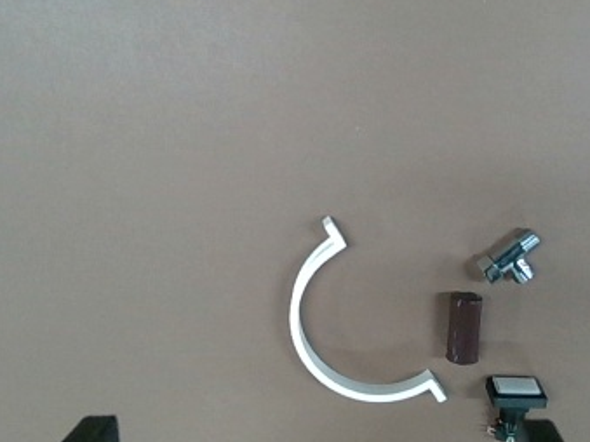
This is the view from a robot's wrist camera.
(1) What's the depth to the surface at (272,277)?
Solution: roughly 0.621 meters
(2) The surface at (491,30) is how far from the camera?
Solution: roughly 0.569 meters
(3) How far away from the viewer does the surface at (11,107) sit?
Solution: roughly 0.602 meters
